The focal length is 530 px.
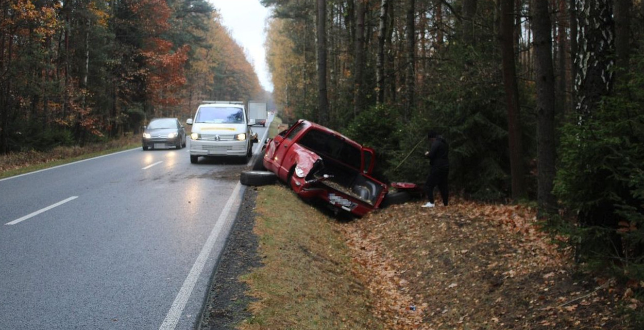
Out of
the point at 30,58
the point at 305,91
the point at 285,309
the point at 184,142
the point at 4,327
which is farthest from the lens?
the point at 305,91

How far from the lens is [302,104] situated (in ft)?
124

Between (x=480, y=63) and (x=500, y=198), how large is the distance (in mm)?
3178

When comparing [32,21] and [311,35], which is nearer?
[32,21]

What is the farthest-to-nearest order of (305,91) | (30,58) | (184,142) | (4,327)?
(305,91) > (184,142) > (30,58) > (4,327)

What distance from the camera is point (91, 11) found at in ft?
88.9

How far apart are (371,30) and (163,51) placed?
17.8 metres

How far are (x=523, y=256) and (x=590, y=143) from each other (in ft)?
9.58

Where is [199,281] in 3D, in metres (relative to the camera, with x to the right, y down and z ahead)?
(-1.46, 1.38, 6.25)

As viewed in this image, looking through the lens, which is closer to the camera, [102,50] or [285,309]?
[285,309]

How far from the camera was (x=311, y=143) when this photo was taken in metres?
13.6

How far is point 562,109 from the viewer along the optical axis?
65.3 feet

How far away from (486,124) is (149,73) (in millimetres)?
31022

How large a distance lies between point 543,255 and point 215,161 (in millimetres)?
15345

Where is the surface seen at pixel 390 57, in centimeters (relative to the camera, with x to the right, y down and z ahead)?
(268, -421, 2059)

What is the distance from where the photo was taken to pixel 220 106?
2027cm

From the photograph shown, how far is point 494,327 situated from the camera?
224 inches

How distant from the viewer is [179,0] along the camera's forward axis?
4844 centimetres

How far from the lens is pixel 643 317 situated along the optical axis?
12.4ft

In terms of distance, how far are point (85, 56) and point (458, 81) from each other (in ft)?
81.5

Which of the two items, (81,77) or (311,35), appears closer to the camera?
(81,77)

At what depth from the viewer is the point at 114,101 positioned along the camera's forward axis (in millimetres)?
35656

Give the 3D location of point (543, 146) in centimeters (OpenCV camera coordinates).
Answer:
(374, -32, 885)
